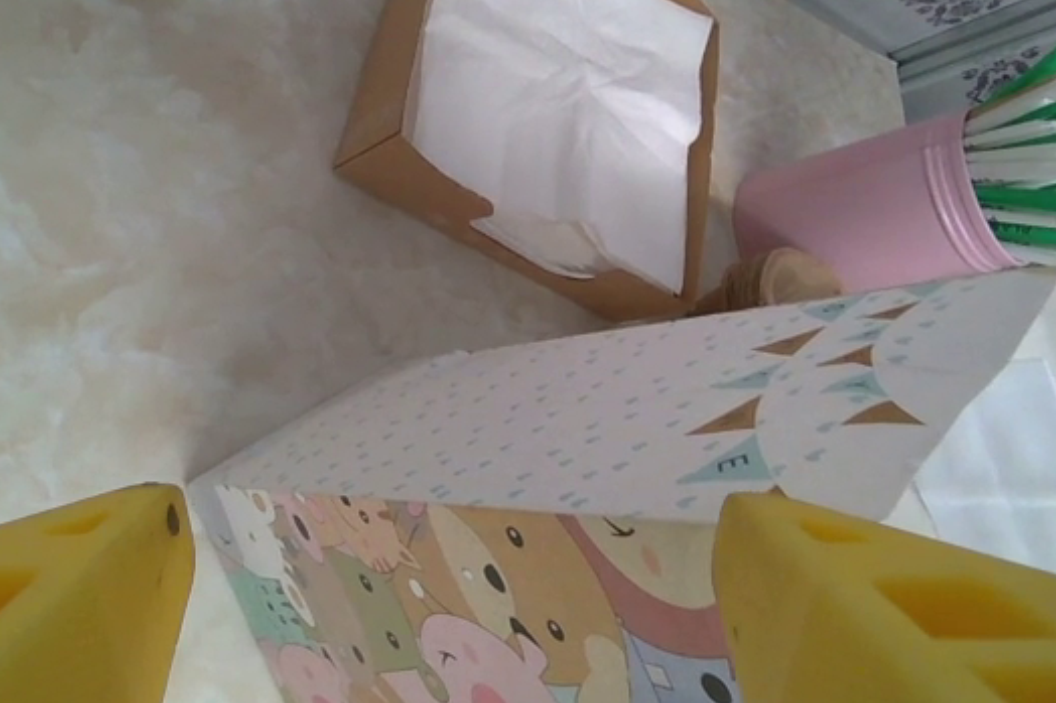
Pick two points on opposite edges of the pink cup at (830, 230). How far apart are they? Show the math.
Physical size ≈ 15.2 cm
Opposite edges: (743, 254), (973, 193)
Apparent size = √((973 - 743)² + (254 - 193)²) = 238 px
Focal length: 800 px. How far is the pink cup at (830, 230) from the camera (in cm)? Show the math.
Distance = focal length × physical size / apparent size = 800 × 15.2 / 238 = 51.1 cm
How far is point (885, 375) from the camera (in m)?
0.152
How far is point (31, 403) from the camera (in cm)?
28.7
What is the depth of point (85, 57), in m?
0.327
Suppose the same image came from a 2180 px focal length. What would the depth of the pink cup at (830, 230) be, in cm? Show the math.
Distance = focal length × physical size / apparent size = 2180 × 15.2 / 238 = 139.2 cm
